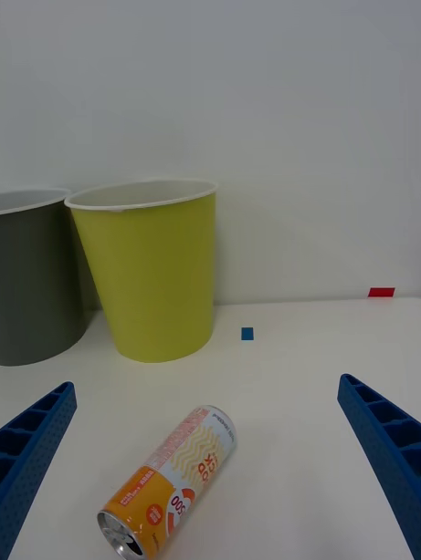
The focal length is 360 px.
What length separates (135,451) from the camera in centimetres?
37.0

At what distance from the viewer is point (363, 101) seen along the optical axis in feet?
1.737

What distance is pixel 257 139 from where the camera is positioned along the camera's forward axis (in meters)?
0.554

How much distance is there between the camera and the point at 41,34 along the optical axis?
503 mm

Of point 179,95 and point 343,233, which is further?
point 343,233

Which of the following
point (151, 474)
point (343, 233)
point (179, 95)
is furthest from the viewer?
point (343, 233)

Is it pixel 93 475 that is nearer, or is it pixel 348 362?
pixel 93 475

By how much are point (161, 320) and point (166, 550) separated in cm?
26.1

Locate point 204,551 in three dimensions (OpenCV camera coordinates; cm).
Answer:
(-0.5, 21.5, 27.6)

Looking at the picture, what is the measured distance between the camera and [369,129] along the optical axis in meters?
0.545

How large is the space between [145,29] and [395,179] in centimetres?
43.5

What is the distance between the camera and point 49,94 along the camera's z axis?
53.4cm

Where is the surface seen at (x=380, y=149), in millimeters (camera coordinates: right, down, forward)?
(262, -202, 556)

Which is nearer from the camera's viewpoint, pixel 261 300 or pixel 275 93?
pixel 275 93

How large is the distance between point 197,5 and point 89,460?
58.0 cm

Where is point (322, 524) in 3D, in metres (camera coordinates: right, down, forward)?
(0.093, 0.203, 0.290)

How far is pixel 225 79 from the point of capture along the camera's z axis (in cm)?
52.0

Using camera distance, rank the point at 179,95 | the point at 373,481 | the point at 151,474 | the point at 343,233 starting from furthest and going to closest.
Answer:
the point at 343,233 > the point at 179,95 > the point at 373,481 > the point at 151,474

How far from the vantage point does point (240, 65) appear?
51.2cm

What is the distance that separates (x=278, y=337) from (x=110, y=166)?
381 mm

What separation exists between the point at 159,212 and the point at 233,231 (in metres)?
0.233

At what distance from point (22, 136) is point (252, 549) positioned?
619mm

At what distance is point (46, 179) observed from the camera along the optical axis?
587mm
